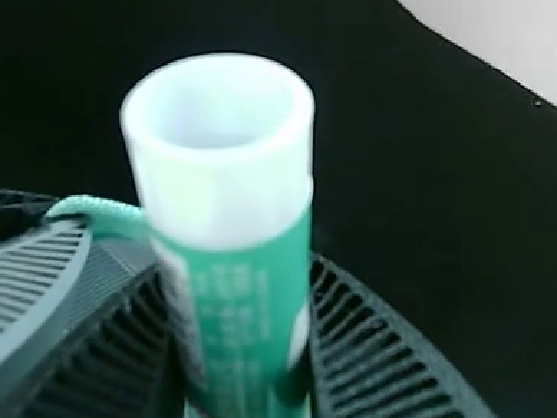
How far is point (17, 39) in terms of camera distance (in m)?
0.459

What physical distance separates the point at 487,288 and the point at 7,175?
297 millimetres

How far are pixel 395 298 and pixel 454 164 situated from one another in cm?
10.3

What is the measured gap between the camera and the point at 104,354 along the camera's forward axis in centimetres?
9.9

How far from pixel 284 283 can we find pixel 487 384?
11.68 inches

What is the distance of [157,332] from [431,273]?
0.980ft

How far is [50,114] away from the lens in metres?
0.429

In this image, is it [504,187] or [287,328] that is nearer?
[287,328]

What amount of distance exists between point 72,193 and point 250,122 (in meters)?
0.332

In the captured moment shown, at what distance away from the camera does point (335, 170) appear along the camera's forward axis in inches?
16.41

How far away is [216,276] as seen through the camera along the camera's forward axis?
88 mm

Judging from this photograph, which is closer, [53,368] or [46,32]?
[53,368]

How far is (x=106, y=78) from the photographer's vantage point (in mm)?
445

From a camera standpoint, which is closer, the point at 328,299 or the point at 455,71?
the point at 328,299

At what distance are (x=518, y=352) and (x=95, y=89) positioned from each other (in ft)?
1.019

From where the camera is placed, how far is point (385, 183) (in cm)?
41.3

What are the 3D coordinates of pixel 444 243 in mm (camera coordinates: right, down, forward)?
(99, 20, 395)

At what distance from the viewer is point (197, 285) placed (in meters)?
0.090

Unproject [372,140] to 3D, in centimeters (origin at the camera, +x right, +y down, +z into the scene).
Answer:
(6.2, -4.6, 42.9)

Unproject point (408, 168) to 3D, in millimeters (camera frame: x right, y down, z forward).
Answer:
(84, -26, 419)

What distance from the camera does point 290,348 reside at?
103 millimetres
